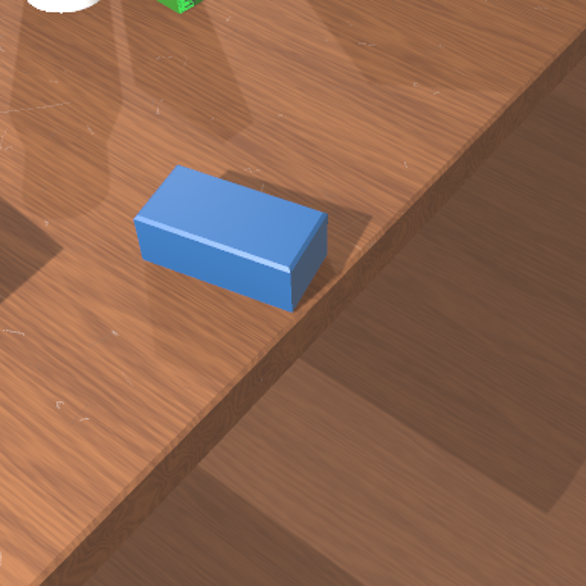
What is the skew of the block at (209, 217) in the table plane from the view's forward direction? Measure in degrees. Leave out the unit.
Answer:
63
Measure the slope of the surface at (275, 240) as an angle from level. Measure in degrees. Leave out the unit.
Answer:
0
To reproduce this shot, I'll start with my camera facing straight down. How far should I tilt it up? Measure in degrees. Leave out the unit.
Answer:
39
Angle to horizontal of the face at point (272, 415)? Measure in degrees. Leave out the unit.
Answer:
0
